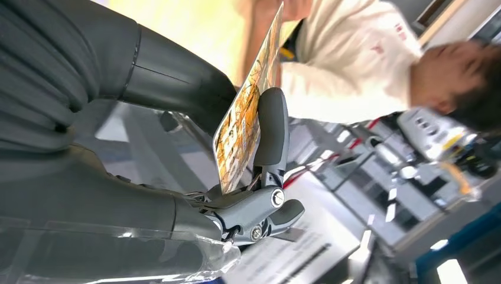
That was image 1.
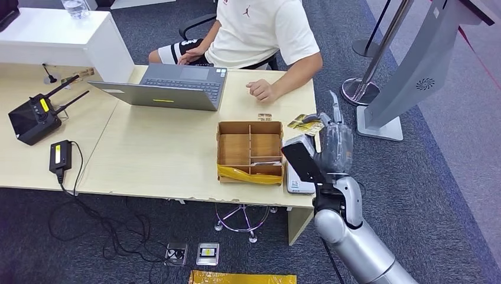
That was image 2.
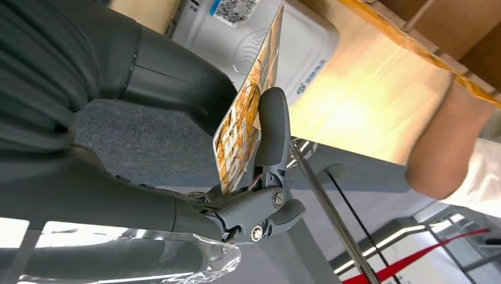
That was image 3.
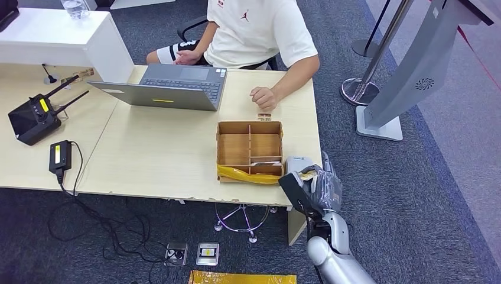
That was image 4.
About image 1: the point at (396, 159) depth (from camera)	1.8 meters
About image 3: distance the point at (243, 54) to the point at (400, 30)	0.1 meters
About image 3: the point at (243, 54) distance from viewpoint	0.2 meters
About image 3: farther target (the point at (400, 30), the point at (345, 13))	the point at (345, 13)
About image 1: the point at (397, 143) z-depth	1.8 meters
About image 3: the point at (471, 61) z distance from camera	0.2 meters
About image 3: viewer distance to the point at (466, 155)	0.5 meters
